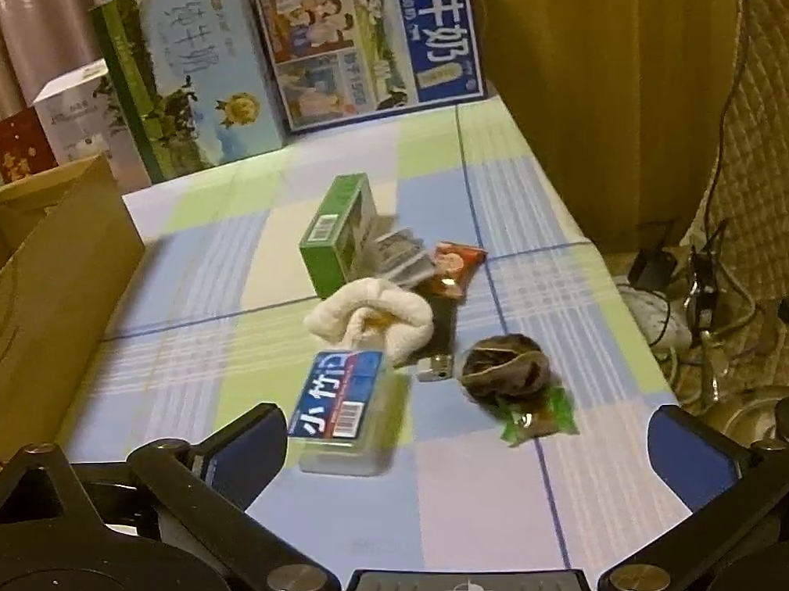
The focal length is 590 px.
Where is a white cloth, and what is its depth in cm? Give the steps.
Pixel: (371, 313)
Endpoints: (323, 301), (430, 336)
Span in pixels = sqrt((430 - 323)**2 + (336 - 301)**2) = 113 px
Actual span ~ 8.1 cm
Depth = focal length * actual span / span in pixels = 590 * 8.1 / 113 = 42.3 cm
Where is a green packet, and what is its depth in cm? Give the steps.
Pixel: (549, 415)
Endpoints: (506, 421), (572, 408)
Span in pixels = sqrt((572 - 506)**2 + (421 - 408)**2) = 67 px
Actual span ~ 4.2 cm
Depth = focal length * actual span / span in pixels = 590 * 4.2 / 67 = 37.0 cm
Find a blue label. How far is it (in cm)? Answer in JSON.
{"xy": [341, 380], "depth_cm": 36.7}
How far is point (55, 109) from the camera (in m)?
0.64
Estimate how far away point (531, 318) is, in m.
0.44
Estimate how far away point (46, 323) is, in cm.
40.6
